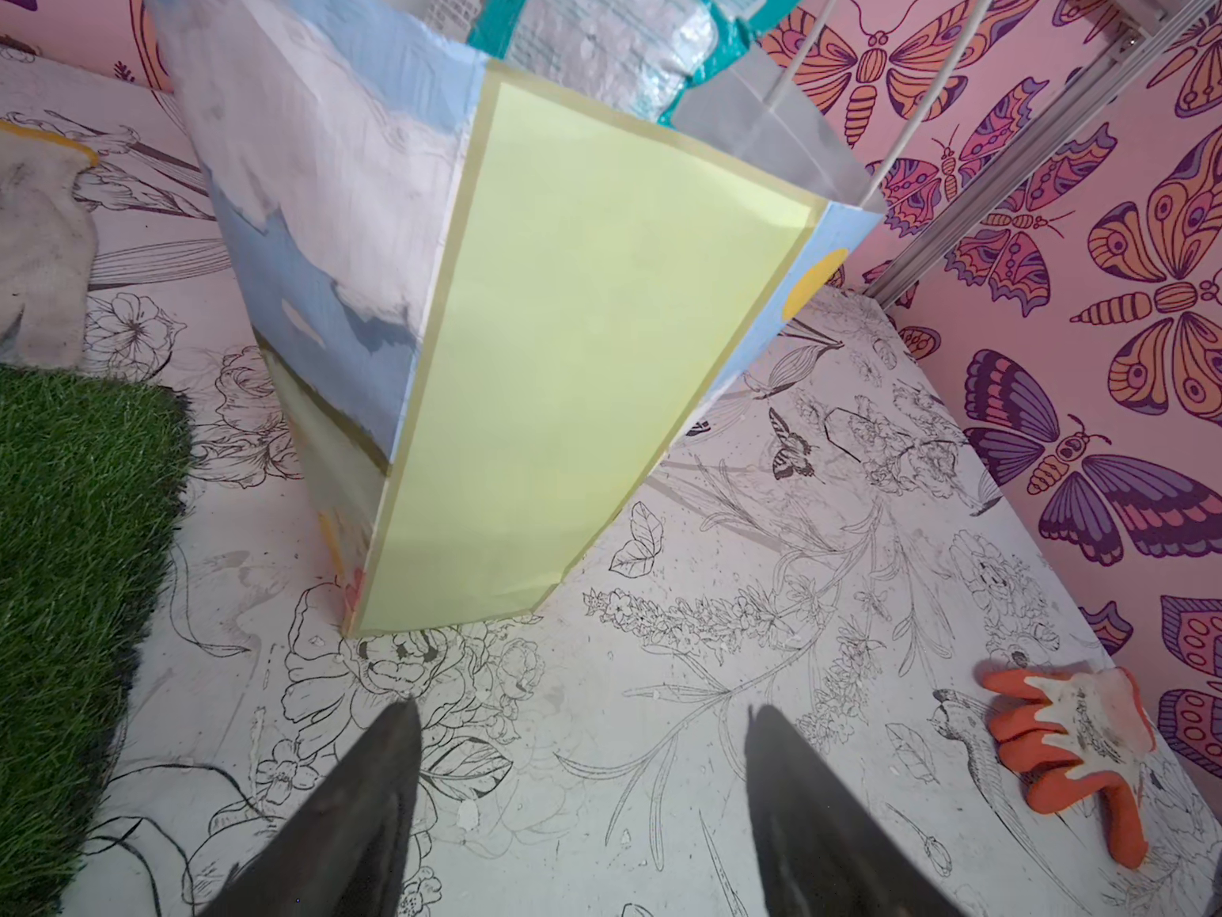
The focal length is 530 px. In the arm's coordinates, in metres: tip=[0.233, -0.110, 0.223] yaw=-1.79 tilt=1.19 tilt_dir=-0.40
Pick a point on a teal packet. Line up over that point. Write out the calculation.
Teal packet: at (629, 34)
Spot straight below the gripper: (384, 844)
Error right in the picture ≈ -0.009 m (measured in the arm's xy plane; from this camera angle, the point appears right of the landing spot)
Error up in the picture ≈ 0.148 m
Picture right, in the arm's axes = (cos(yaw), sin(yaw)) = (cos(-1.79), sin(-1.79)) = (-0.217, -0.976)
Picture up, in the arm's axes = (-sin(yaw), cos(yaw)) = (0.976, -0.217)
Move = error right * picture right + error up * picture up = -0.009 * (-0.217, -0.976) + 0.148 * (0.976, -0.217) = (0.146, -0.023) m
Target = tip + move = (0.233, -0.110) + (0.146, -0.023) = (0.379, -0.133) m
Distance to move = sqrt(0.146^2 + (-0.023)^2) = 0.148 m
Lined up already (within 0.02 m)? 0.148 >= 0.02, so no
